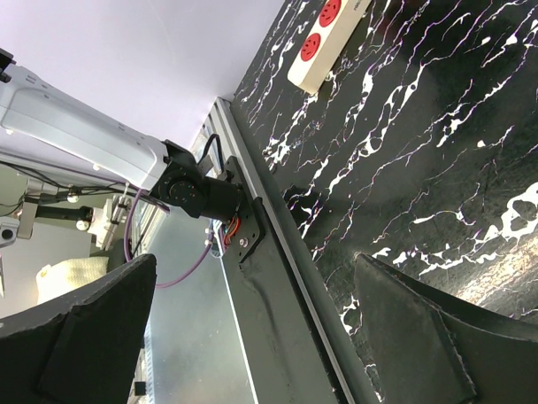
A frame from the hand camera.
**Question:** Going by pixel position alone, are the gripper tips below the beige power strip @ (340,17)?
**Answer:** Yes.

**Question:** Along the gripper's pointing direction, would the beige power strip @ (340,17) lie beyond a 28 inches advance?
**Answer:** no

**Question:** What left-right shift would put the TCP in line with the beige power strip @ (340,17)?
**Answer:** 101 millimetres to the right, more or less.

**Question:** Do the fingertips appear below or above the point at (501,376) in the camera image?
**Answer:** In the camera image, the fingertips are above the point at (501,376).

